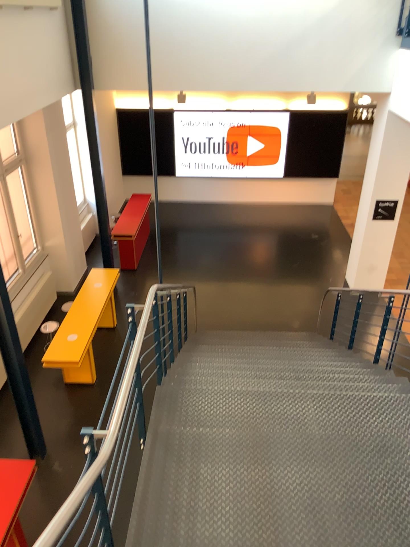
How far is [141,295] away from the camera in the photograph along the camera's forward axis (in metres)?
2.70

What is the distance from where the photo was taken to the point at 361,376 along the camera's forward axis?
403cm

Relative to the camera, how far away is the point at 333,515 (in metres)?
2.55

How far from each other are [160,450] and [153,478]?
20 cm

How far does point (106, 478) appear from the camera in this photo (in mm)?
2195

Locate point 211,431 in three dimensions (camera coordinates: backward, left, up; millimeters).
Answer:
(-3062, -49, -1109)

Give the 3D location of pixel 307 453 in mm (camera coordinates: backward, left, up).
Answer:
(-2906, -664, -1189)

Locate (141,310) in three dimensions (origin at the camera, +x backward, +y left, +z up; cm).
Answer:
(-260, 36, -24)

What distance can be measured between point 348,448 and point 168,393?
133 cm

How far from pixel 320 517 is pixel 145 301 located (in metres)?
1.56

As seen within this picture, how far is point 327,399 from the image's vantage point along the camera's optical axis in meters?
3.33

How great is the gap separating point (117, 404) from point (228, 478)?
110cm

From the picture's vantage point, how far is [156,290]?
284cm

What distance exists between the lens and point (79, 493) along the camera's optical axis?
1368 millimetres

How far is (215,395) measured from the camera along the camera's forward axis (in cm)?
346

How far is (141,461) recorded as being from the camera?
282 centimetres
